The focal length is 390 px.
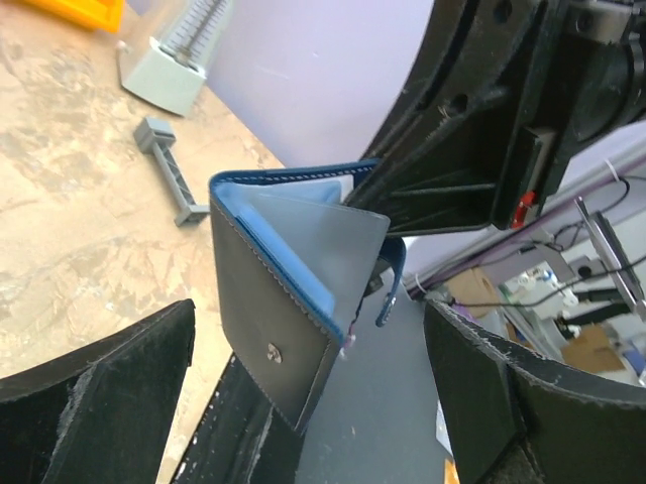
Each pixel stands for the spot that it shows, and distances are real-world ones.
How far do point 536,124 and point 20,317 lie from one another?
352 mm

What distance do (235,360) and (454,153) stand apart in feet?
1.056

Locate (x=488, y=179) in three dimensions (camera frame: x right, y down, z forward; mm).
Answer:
(71, -29, 176)

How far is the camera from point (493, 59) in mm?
139

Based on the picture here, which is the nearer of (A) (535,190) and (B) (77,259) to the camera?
(A) (535,190)

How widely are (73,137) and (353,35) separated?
1.404 ft

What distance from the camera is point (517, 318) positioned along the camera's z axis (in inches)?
54.00

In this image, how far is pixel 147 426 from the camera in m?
0.107

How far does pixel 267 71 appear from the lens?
26.00 inches

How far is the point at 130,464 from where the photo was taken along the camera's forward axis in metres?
0.097

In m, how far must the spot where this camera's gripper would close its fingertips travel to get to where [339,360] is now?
0.406

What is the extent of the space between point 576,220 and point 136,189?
2.482 ft

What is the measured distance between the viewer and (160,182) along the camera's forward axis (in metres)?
0.467

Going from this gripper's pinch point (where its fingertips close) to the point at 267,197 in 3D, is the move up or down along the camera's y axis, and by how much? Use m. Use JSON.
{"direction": "up", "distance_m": 0.043}

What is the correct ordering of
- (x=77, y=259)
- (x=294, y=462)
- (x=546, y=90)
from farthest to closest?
1. (x=294, y=462)
2. (x=77, y=259)
3. (x=546, y=90)

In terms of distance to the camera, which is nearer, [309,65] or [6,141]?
[6,141]

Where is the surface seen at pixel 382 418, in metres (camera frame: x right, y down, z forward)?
(0.071, 0.236, 0.532)

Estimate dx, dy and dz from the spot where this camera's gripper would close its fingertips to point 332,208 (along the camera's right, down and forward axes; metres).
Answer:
(0.009, -0.040, 0.013)

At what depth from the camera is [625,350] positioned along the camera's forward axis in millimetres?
2379

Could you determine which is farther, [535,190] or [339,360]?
[339,360]

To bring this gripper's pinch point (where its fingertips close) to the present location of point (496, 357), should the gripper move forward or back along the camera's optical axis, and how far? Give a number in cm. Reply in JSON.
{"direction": "back", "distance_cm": 5.8}

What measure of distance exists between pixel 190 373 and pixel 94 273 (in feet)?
0.407

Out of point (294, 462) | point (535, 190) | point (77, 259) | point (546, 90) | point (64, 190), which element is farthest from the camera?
point (294, 462)

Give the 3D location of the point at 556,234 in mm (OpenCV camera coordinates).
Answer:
(451, -22, 775)

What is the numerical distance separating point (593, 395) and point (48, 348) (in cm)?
34.1

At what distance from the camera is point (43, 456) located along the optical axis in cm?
6.8

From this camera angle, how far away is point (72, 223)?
13.95 inches
